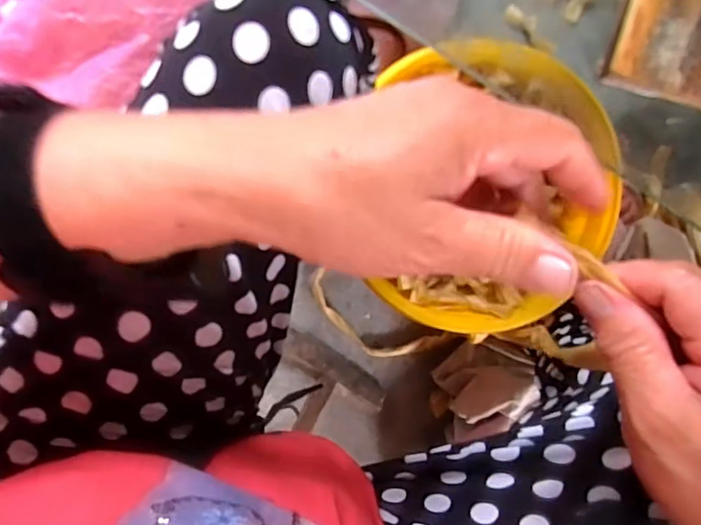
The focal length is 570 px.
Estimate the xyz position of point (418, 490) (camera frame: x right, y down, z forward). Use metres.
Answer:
(0.048, 0.154, 0.391)

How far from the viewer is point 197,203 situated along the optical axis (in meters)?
0.178

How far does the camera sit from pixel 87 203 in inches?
6.93

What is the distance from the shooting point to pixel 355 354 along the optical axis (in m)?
0.750

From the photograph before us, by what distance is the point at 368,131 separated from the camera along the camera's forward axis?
175mm

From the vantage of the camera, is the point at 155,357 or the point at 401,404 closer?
the point at 155,357

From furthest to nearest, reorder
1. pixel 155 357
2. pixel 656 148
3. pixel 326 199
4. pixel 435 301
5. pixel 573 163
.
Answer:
pixel 656 148
pixel 435 301
pixel 155 357
pixel 573 163
pixel 326 199

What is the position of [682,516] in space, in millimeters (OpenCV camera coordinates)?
(119, 91, 200)

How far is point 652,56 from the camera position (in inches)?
10.03

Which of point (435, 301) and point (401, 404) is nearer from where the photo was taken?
point (435, 301)

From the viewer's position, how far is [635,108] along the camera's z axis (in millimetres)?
738

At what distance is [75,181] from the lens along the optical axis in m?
0.175

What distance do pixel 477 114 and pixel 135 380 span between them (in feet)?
0.730

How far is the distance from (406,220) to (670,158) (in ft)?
2.188

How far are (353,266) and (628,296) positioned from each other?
111mm

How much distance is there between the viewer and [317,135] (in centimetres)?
17.7

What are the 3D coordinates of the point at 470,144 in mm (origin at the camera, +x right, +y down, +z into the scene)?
(38, -37, 177)

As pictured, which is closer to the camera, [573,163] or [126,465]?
[573,163]

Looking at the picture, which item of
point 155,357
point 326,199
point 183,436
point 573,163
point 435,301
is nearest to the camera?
point 326,199

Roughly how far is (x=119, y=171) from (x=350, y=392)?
59.0 cm

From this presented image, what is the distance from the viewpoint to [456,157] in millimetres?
178

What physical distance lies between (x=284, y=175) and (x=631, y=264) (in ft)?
0.456

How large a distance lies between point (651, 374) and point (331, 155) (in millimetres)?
139
